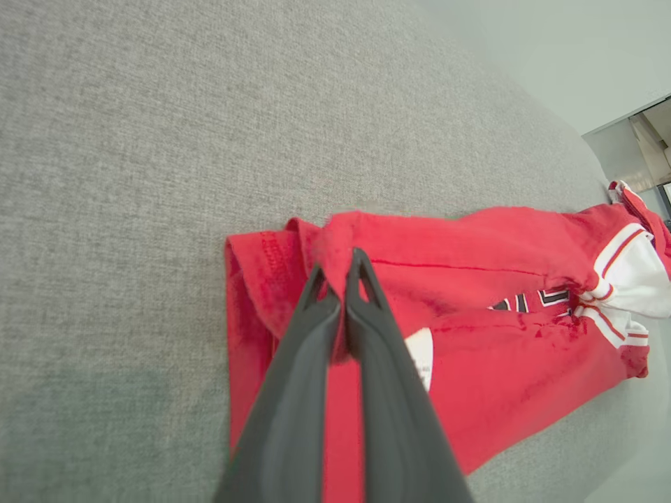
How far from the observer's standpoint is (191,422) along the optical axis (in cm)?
11.7

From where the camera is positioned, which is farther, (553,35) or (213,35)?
(553,35)

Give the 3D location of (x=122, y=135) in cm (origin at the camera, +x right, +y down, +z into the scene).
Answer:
(-7.9, -4.3, 12.3)

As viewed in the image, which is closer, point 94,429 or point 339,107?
point 94,429

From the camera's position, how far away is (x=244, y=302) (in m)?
0.13

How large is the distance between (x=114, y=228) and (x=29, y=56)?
6.9 centimetres

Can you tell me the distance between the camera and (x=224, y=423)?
12.3 cm

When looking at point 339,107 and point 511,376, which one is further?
point 511,376

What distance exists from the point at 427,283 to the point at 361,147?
8.6 centimetres

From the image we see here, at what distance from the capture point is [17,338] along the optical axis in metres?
0.09

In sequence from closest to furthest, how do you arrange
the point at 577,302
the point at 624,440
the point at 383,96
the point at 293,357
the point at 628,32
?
the point at 293,357, the point at 383,96, the point at 577,302, the point at 624,440, the point at 628,32

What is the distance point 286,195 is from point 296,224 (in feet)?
0.06

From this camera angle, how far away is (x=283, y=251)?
0.14m

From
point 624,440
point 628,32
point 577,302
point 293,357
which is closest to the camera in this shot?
point 293,357

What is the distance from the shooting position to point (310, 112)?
7.09 inches

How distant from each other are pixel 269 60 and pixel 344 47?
0.217 ft

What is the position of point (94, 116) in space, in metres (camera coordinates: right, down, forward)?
(-0.088, -0.049, 0.119)

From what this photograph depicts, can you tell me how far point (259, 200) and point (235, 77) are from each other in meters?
0.06

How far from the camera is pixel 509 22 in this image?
657mm

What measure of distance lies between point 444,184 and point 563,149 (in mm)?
321

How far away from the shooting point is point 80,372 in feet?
0.33

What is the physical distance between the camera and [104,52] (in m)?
0.13

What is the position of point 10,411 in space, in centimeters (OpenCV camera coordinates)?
(-9.1, 4.5, 9.1)
